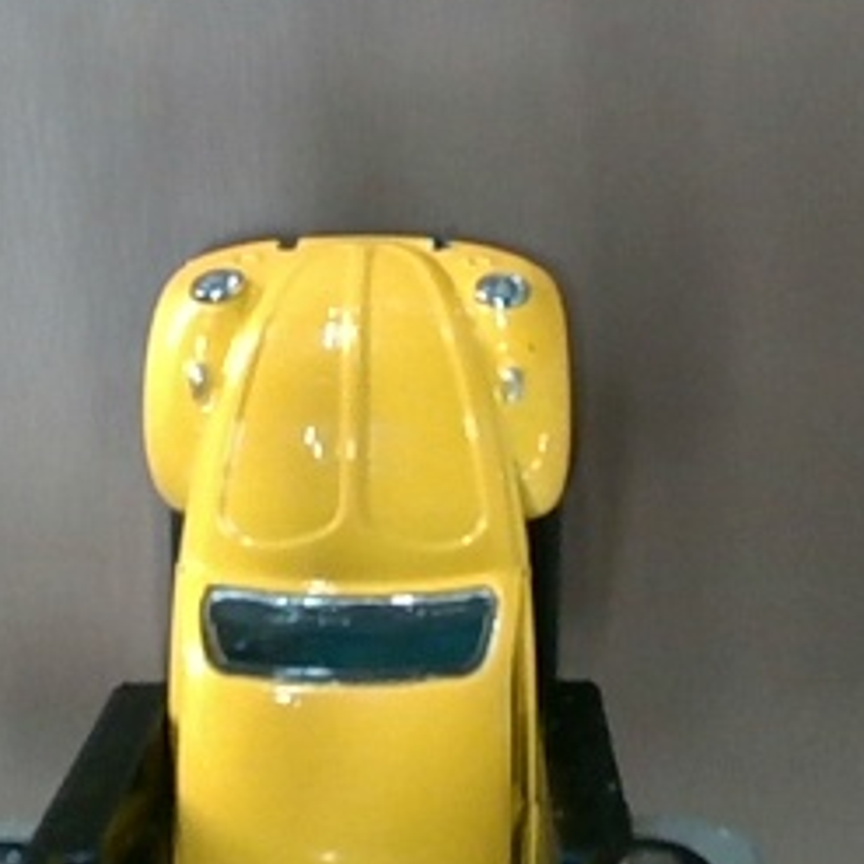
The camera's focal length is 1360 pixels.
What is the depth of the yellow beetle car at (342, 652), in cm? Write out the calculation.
True span ≈ 3.7 cm
Opposite edges: (173, 652), (536, 652)
Span in the image = 536 − 173 = 363 px
Distance = focal length × true span / span in the image = 1360 × 3.7 / 363 = 13.9 cm
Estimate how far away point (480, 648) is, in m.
0.138
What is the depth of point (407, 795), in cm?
13.4
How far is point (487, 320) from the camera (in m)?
0.150
